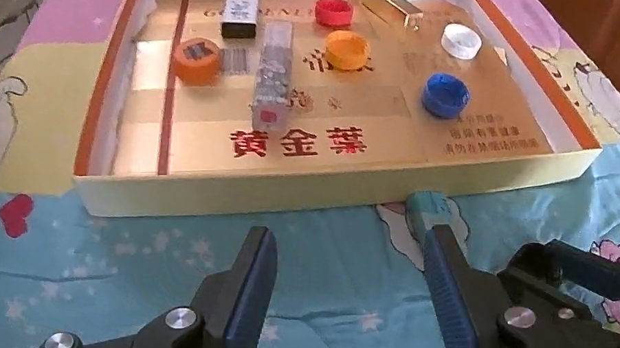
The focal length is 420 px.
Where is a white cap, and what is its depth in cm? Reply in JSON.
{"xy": [462, 42], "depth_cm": 31.7}
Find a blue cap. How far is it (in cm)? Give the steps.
Location: (447, 95)
Opposite edges: (425, 86), (465, 106)
Apparent size = √((465 - 425)² + (106 - 86)²) = 45 px
Real size ≈ 3.0 cm
Distance from the camera = focal length · real size / apparent size = 420 · 3.0 / 45 = 28.0 cm
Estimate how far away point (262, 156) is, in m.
0.224
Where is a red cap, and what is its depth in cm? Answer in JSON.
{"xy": [332, 12], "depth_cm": 32.8}
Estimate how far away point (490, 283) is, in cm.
9.0
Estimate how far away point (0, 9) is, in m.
0.843
